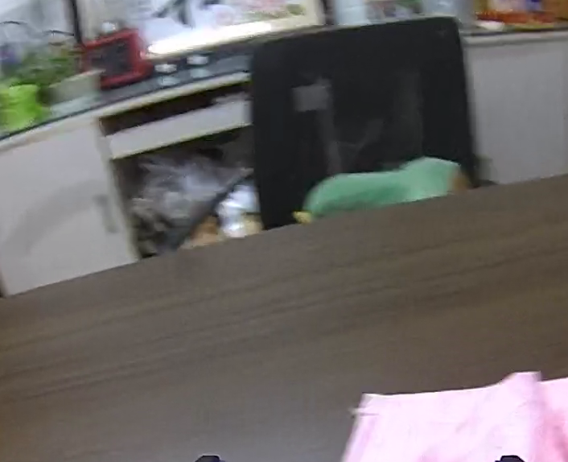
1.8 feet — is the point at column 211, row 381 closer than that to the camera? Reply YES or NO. YES
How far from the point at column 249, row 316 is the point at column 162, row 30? 5.7 feet
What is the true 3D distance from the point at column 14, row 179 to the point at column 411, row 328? 4.5 feet
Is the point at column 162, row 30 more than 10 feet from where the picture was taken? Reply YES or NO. NO
